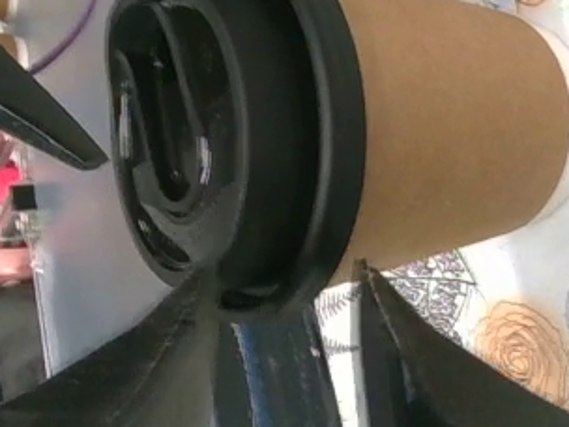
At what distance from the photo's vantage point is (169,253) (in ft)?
0.57

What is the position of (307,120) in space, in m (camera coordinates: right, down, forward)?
(0.004, -0.018, 0.140)

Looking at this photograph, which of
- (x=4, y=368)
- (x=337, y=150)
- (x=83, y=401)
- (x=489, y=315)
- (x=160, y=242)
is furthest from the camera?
(x=4, y=368)

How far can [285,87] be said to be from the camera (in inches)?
5.46

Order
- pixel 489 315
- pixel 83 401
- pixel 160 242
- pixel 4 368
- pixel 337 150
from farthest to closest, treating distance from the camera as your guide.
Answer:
pixel 4 368 → pixel 489 315 → pixel 160 242 → pixel 337 150 → pixel 83 401

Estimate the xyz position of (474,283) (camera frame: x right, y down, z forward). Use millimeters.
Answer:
(62, 23, 241)

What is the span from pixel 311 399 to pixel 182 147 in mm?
200

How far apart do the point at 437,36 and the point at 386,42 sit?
19 millimetres

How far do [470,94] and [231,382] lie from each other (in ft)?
0.90

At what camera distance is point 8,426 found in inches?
2.84

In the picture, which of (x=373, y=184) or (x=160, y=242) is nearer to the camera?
(x=373, y=184)

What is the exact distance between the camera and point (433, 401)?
0.269ft

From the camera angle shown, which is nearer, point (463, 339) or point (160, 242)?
point (160, 242)

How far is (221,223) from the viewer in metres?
0.14

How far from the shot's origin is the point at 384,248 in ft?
0.53

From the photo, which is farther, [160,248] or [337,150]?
[160,248]

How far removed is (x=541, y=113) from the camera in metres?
0.19

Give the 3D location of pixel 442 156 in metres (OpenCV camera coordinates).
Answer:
(0.035, -0.013, 0.161)

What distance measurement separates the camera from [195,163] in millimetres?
154

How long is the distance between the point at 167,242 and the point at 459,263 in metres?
0.11

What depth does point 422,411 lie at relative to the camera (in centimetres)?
8.0

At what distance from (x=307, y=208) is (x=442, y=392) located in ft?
0.21

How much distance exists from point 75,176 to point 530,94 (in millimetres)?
532
